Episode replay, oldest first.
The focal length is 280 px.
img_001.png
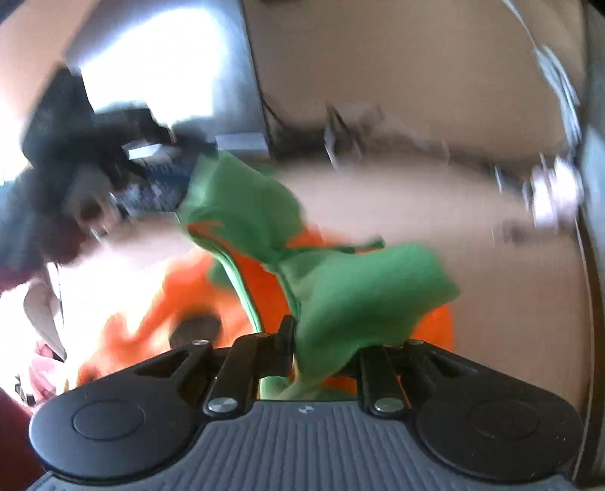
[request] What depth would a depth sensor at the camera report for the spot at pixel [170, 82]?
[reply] That's 0.323 meters.
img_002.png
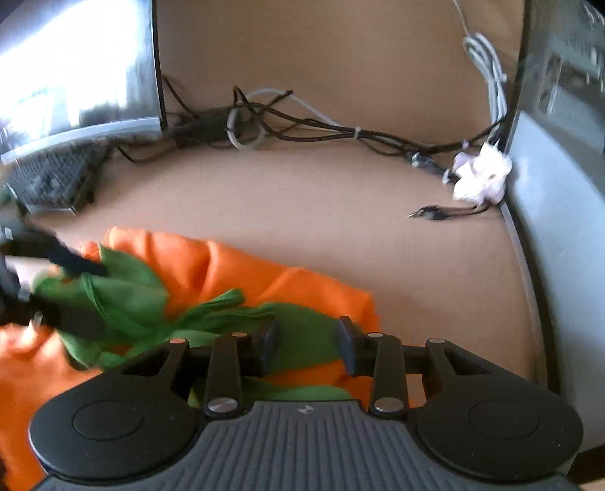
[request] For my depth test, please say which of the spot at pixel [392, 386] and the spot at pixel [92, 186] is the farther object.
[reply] The spot at pixel [92, 186] is the more distant one.
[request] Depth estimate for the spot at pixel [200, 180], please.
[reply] 0.329 meters from the camera.
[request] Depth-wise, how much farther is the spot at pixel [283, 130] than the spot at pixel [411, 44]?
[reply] Depth difference is 0.126 meters.
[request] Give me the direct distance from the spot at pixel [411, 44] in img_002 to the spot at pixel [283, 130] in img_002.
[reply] Looks like 0.220 meters.
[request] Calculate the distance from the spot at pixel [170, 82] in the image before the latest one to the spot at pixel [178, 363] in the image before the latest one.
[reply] I get 0.413 meters.
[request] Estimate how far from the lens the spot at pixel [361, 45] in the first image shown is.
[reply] It's about 0.316 meters away.
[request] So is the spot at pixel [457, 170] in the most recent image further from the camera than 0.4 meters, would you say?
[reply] no
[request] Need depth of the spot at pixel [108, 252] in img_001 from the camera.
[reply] It's about 0.412 meters away.
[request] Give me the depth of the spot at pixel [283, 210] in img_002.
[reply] The depth is 0.277 meters.
